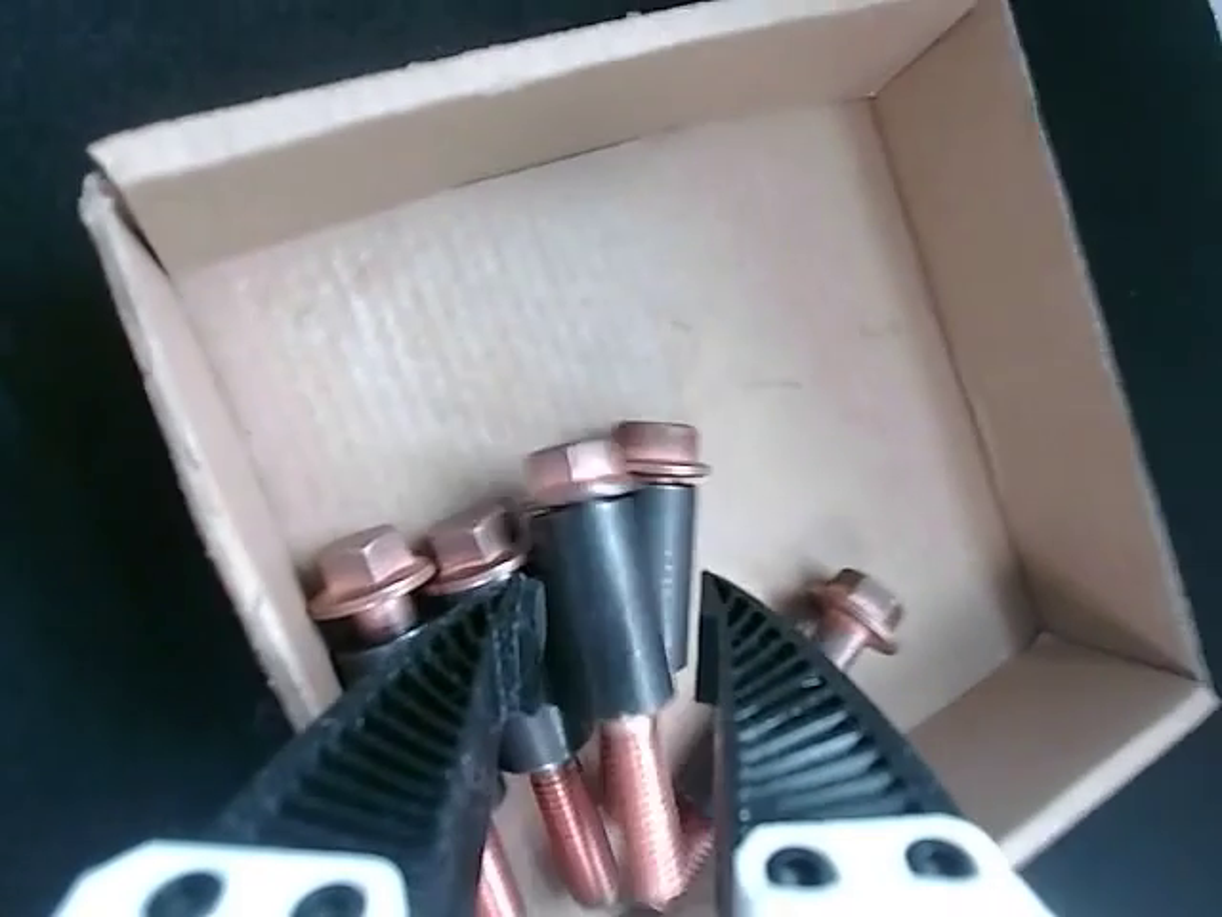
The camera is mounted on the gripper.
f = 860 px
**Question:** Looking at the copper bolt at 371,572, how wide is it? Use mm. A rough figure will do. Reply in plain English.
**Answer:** The copper bolt at 371,572 measures 15 mm across.

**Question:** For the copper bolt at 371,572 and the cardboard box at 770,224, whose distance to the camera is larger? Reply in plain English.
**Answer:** Of the copper bolt at 371,572 and the cardboard box at 770,224, the more distant from the viewpoint is the cardboard box.

